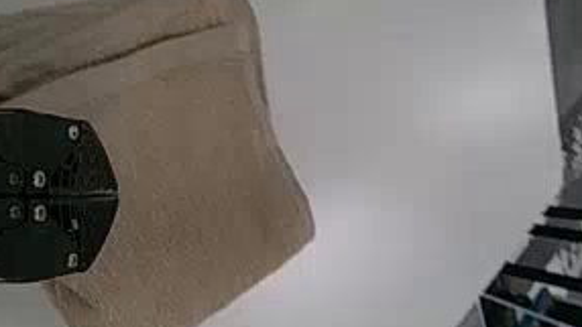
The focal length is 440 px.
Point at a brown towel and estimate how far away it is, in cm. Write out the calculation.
Location: (143, 66)
Opposite edges: (69, 4), (229, 301)
Apparent size = sqrt((229 - 69)^2 + (301 - 4)^2) = 337 px
True size ≈ 19.2 cm
Depth = focal length * true size / apparent size = 440 * 19.2 / 337 = 25.1 cm
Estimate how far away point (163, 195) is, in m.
0.262
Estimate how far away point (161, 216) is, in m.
0.261
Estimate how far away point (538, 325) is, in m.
2.365
